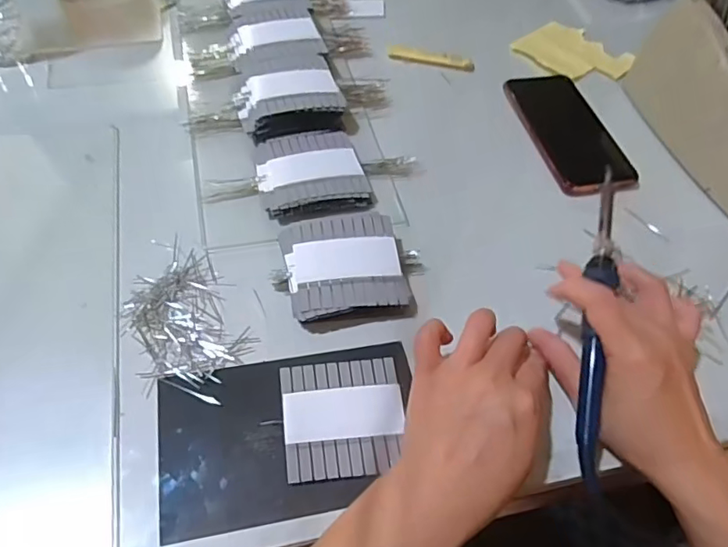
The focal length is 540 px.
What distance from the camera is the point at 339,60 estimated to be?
0.588 m

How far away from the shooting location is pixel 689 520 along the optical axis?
1.045ft

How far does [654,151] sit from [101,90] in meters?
0.541

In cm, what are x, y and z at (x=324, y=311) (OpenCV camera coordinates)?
(-2.9, 2.7, 38.2)

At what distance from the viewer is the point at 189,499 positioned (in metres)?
0.318

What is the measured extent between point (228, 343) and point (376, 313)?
10.8cm

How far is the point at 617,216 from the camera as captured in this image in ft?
1.608

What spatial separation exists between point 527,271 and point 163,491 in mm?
307

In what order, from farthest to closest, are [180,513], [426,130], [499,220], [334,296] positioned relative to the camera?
[426,130] → [499,220] → [334,296] → [180,513]

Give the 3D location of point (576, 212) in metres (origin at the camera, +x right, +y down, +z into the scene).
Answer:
(0.179, -0.050, 0.470)

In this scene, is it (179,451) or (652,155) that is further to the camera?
(652,155)

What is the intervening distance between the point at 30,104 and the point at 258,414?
15.34 inches

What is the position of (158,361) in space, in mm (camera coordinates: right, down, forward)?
(-141, 61, 365)

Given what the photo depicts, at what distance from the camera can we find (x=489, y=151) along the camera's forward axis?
0.523 m

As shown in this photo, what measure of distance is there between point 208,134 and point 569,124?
347 millimetres

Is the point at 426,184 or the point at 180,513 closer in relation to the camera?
the point at 180,513

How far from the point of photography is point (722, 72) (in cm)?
49.3

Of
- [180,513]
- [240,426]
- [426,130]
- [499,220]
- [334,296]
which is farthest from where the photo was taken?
[426,130]

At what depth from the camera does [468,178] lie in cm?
50.3

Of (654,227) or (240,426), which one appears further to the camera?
(654,227)

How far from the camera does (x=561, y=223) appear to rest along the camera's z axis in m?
0.463

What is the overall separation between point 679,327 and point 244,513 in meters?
0.300

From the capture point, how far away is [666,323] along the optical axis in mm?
352
